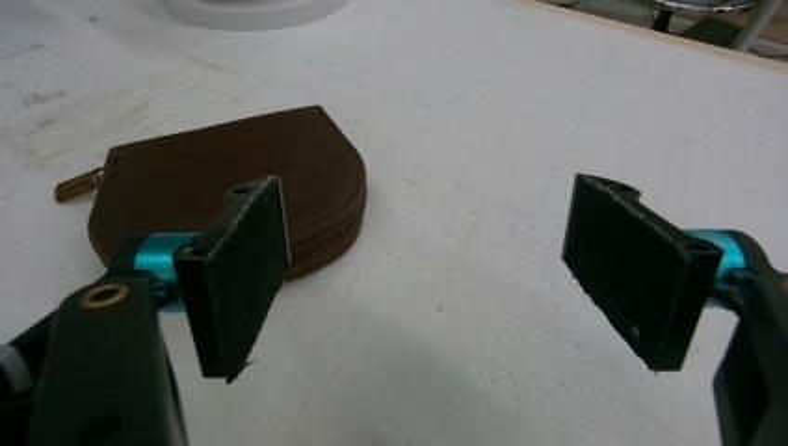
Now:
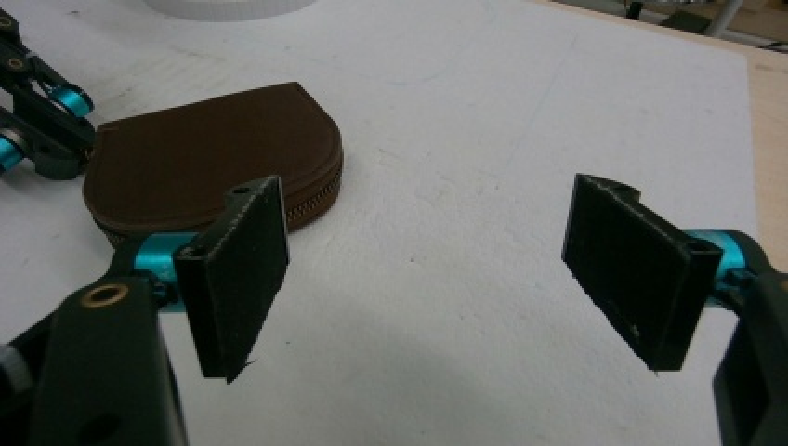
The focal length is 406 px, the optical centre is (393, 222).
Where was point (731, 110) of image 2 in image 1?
[786, 142]
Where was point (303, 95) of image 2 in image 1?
[325, 119]
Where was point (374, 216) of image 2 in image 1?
[398, 256]
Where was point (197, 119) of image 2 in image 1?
[213, 146]
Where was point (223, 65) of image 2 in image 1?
[242, 79]
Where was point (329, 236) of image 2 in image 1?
[350, 279]
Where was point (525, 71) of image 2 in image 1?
[558, 93]
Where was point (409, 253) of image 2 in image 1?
[436, 301]
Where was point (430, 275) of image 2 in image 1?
[458, 329]
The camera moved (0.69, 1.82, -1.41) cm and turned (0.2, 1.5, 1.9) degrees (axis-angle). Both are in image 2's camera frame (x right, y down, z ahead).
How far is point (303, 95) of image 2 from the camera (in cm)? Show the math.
In image 1: (325, 119)
Lens distortion: small
Without the rotation = (325, 119) rotated by (-0.2, -1.5, -1.9) degrees = (311, 123)
Parallax in y = 123 - 95 = 28 px
Pixels from centre = 123 - 222 = -99 px
Depth = (focal length * move down - pixels from centre * move ahead) / parallax = (406 * 1.82 - (-99) * (-1.41)) / 28 = (738.92 - 139.59) / 28 = 599.33 / 28 = 21.4 cm
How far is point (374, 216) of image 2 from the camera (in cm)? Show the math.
In image 1: (398, 256)
Lens distortion: small
Without the rotation = (398, 256) rotated by (-0.2, -1.5, -1.9) degrees = (389, 257)
Parallax in y = 257 - 216 = 41 px
Pixels from centre = 257 - 222 = 35 px
Depth = (focal length * move down - pixels from centre * move ahead) / parallax = (406 * 1.82 - 35 * (-1.41)) / 41 = (738.92 - (-49.35)) / 41 = 788.27 / 41 = 19.2 cm
